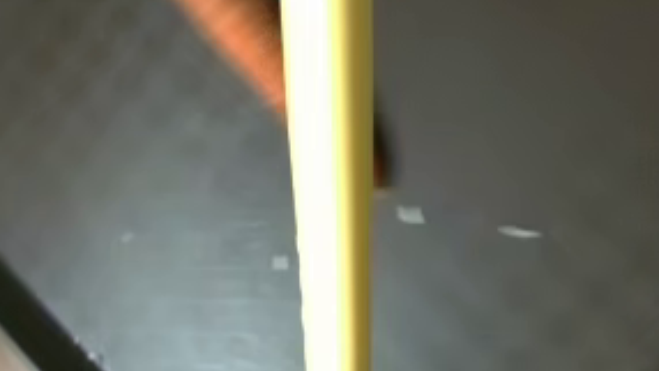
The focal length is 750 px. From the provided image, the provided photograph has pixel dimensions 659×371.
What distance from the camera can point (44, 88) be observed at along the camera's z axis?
0.945ft

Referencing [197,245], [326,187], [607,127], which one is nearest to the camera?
[326,187]

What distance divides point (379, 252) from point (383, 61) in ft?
0.209

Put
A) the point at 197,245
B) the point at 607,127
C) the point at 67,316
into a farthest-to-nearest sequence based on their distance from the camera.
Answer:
the point at 67,316 → the point at 197,245 → the point at 607,127

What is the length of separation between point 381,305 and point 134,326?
0.098 metres

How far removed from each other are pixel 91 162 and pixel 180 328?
2.83 inches

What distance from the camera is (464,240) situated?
0.804 ft

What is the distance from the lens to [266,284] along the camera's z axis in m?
0.267

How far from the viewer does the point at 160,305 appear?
0.281m

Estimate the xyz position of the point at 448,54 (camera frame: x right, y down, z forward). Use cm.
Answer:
(3.8, -4.2, 24.2)

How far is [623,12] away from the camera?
0.742 ft

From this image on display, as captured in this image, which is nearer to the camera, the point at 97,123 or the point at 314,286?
the point at 314,286

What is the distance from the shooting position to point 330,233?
0.239ft

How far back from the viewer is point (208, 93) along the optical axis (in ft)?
0.880

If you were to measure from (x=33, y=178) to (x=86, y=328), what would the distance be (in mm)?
63

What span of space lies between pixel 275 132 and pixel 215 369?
9.2 centimetres

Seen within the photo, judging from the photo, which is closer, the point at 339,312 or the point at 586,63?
the point at 339,312

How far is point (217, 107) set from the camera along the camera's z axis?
0.267 meters

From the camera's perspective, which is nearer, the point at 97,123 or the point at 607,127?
the point at 607,127

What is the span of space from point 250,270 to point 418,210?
2.57 inches

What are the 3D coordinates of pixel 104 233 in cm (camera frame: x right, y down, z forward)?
(-8.6, 1.9, 28.6)

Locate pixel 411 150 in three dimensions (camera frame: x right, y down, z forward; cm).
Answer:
(2.7, -1.1, 24.8)

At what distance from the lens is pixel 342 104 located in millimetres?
69
